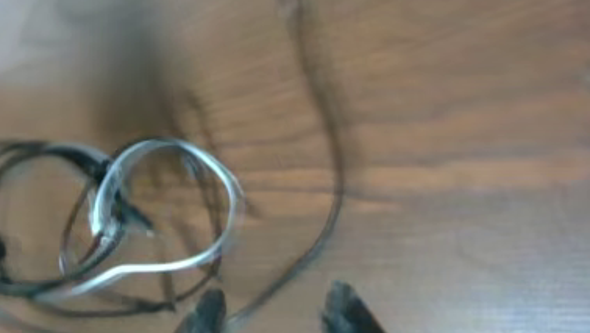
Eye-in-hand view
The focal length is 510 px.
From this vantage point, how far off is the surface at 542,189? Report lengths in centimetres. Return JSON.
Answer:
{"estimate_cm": 24.0}
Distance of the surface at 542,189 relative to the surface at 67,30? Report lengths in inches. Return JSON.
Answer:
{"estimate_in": 18.9}
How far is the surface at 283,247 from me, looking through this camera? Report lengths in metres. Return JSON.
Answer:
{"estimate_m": 0.336}
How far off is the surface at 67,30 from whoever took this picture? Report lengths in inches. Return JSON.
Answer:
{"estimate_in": 20.5}
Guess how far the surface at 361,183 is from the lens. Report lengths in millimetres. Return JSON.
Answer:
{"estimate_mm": 299}
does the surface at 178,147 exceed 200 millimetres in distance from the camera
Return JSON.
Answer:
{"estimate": true}
